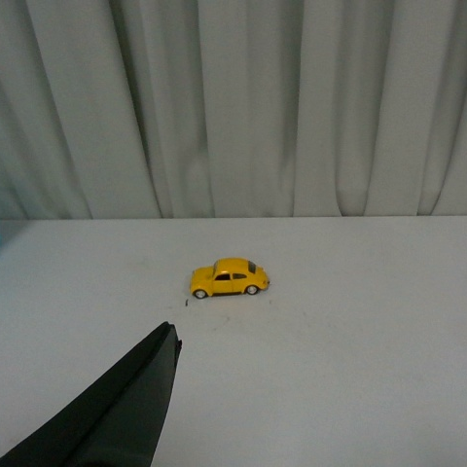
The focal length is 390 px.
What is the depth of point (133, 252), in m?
0.630
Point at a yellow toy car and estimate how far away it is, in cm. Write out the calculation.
Position in the image: (232, 276)
Opposite edges: (191, 279), (266, 274)
Apparent size = √((266 − 191)² + (279 − 274)²) = 75 px
Physical size ≈ 9.7 cm
Depth = focal length × physical size ÷ apparent size = 390 × 9.7 ÷ 75 = 50.4 cm
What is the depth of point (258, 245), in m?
0.650
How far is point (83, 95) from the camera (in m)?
0.541
